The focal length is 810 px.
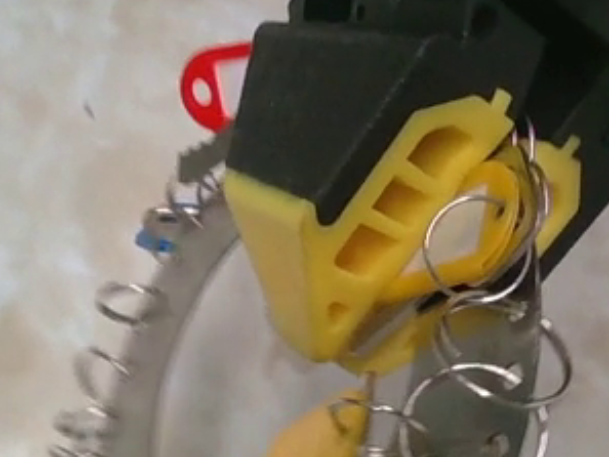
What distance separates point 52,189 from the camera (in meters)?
0.33

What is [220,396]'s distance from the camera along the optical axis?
1.089 ft

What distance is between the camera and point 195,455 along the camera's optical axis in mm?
317

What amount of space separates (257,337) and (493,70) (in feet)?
0.77

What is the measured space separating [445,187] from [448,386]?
0.04 m

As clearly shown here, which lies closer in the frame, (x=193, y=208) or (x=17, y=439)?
(x=193, y=208)

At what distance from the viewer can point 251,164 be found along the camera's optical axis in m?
0.15

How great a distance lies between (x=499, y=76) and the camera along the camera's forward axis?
136mm

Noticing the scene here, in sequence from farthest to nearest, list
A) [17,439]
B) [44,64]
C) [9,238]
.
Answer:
[44,64]
[9,238]
[17,439]

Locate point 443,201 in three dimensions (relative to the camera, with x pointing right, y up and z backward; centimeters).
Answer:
(2.5, 0.5, -14.2)

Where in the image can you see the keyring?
(130,304)

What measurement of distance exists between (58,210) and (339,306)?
0.662ft

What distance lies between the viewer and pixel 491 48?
5.24 inches

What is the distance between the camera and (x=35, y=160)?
0.33 metres

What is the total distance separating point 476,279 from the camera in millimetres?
143

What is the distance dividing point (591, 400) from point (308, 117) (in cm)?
36.0

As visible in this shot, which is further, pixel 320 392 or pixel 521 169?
pixel 320 392

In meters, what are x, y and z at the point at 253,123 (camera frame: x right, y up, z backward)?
(-0.009, 0.020, -0.158)
